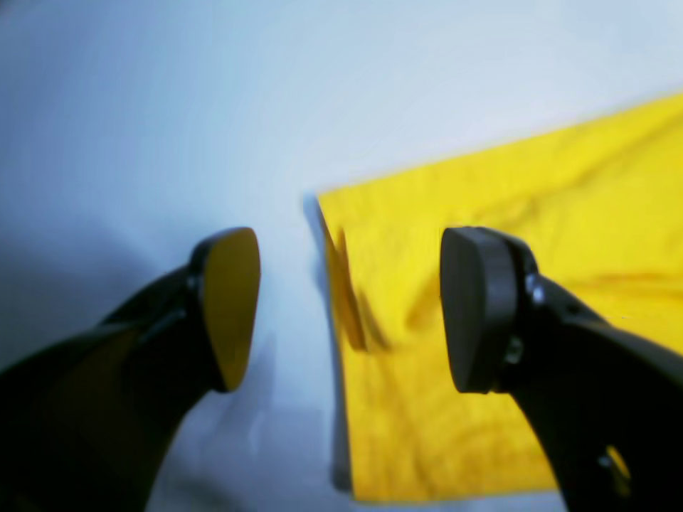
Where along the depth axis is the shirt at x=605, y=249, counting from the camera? Roughly 216 mm.
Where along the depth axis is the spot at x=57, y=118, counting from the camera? Roughly 337 mm.
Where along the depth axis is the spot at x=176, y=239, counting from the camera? Roughly 296 mm.
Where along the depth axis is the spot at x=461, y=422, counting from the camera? Roughly 226 mm.
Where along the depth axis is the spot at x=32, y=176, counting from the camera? Roughly 339 mm.
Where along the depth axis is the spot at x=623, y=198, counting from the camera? Roughly 217 mm.
